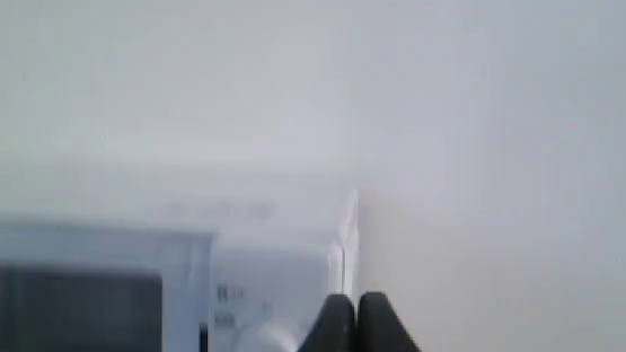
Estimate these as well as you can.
Q1. how far from the microwave located at (x=179, y=331) are the gripper tips right now
Use mm. A rough figure will do. Use a full sentence.
A1. From the fingertips, the distance to the microwave located at (x=179, y=331) comes to 261 mm.

